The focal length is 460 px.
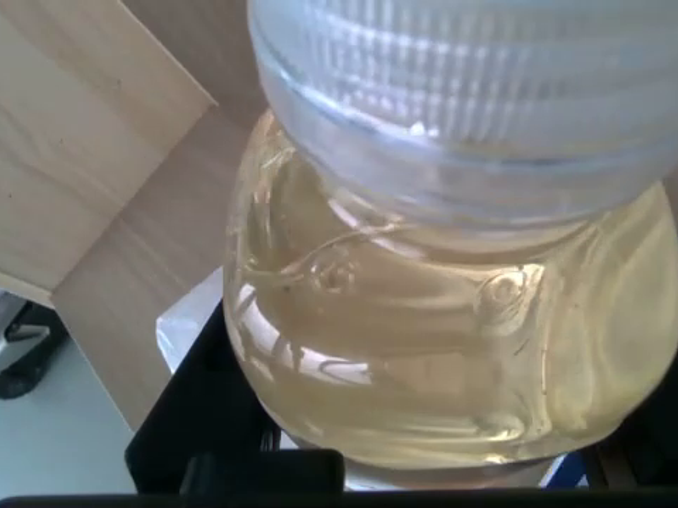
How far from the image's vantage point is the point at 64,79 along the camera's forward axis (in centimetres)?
52.7

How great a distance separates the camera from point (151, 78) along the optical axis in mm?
581

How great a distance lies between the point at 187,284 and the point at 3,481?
1553mm

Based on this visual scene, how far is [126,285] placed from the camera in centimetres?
55.3

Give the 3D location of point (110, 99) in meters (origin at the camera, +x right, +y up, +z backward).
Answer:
(-0.269, 0.184, -0.564)

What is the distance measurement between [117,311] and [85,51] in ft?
0.955

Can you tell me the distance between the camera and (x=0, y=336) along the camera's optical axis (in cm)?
155.9

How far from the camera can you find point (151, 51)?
56.6 centimetres

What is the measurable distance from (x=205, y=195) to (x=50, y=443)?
1.425m

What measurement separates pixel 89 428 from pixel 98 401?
8.3 cm

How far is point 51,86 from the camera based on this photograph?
0.522 m

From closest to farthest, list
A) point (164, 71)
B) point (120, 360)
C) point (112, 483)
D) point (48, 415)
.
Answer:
1. point (120, 360)
2. point (164, 71)
3. point (112, 483)
4. point (48, 415)

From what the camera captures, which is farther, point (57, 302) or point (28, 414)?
point (28, 414)

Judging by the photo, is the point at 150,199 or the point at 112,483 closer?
the point at 150,199

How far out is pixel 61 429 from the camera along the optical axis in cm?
156.5

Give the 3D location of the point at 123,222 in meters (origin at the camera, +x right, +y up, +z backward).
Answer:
(-0.278, 0.042, -0.619)

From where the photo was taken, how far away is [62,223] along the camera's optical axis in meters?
0.591

